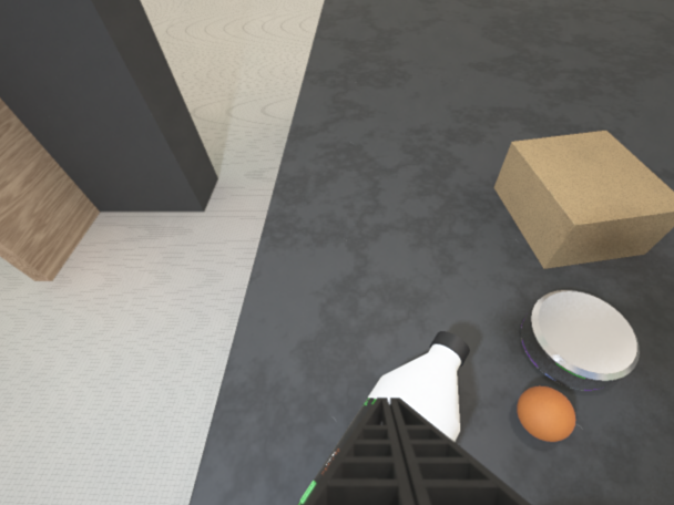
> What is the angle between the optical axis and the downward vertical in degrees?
39°
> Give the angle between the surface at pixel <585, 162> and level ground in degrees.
0°
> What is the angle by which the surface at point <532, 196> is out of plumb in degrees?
0°
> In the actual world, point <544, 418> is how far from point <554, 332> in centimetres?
7.5cm
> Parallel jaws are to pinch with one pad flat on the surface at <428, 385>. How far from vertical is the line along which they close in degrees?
27°
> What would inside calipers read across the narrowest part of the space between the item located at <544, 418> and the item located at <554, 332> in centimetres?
1.9cm
